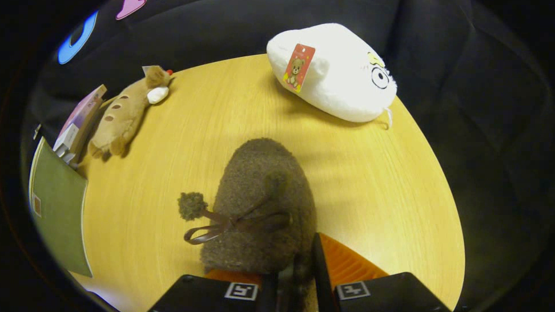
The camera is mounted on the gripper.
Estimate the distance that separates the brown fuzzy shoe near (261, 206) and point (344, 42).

It's about 21.7 cm.

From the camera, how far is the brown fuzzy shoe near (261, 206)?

The camera is 12.3 cm from the brown fuzzy shoe near (261, 206).

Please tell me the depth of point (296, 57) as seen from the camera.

That's 16.6 cm.

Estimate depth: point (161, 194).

Point (161, 194) sits about 21.0 cm away.

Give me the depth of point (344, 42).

Around 17.1 cm.

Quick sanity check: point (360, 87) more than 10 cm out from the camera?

yes

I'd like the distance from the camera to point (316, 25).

About 42.2 cm from the camera.

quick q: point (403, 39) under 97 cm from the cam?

yes

